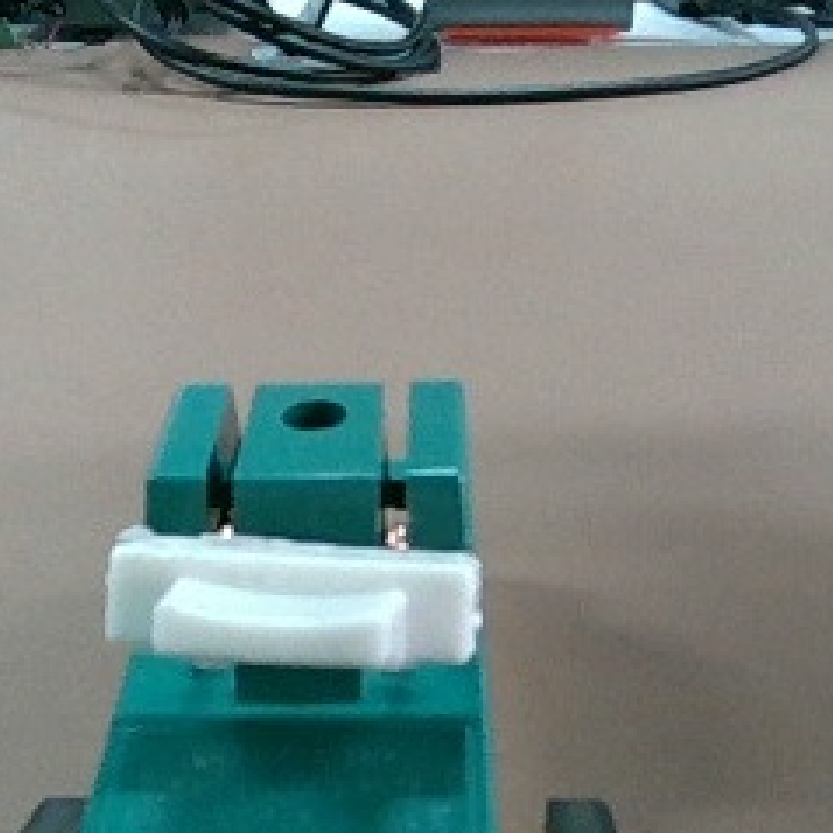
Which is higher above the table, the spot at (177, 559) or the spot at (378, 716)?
spot at (177, 559)
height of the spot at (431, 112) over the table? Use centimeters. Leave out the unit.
0.0
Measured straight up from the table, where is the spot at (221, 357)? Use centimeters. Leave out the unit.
0.0
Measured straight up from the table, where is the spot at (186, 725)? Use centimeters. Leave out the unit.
3.3
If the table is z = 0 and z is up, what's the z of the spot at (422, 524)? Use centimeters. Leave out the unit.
4.3
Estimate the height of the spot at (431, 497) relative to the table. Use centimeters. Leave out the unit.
4.6
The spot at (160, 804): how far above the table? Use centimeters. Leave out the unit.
3.2
